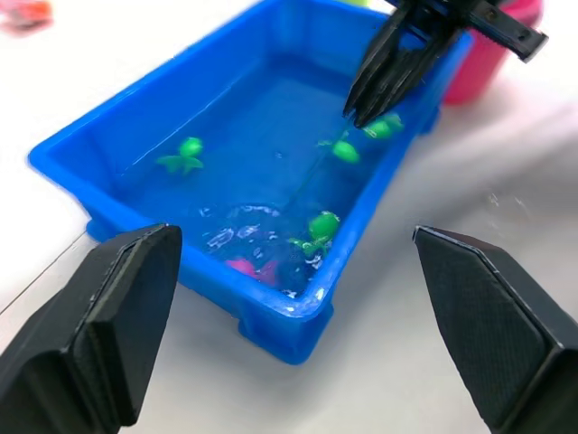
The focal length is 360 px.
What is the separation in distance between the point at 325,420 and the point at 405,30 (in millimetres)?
232

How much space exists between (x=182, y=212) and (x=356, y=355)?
0.157 metres

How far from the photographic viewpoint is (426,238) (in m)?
0.096

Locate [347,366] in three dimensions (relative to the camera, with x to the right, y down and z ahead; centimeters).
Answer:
(3.7, 9.0, 21.1)

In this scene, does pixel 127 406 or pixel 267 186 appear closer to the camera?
pixel 127 406

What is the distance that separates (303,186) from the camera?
27.9 centimetres

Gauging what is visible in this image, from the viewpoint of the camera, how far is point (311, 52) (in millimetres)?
358

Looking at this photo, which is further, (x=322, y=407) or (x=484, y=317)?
(x=322, y=407)

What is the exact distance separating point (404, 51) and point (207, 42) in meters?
0.156

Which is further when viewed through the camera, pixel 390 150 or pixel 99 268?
pixel 390 150

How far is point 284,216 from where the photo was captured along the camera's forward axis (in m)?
0.261

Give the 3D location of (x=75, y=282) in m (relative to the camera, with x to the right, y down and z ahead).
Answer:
(-0.038, 0.012, 0.065)

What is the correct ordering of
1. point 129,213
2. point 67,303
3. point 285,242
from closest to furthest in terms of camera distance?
point 67,303 < point 129,213 < point 285,242

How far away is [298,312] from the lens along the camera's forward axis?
0.512ft

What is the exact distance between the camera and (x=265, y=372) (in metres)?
0.208

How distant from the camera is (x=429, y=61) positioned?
8.28 inches

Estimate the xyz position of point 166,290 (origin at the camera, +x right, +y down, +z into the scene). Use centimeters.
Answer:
(-2.9, 1.8, 8.7)

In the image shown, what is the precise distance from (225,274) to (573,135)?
372 mm

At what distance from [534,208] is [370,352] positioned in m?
0.193

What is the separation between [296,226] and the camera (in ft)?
0.837

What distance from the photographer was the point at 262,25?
1.109 ft

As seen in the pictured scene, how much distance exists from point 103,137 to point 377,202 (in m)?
0.181

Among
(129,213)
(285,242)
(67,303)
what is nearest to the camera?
(67,303)
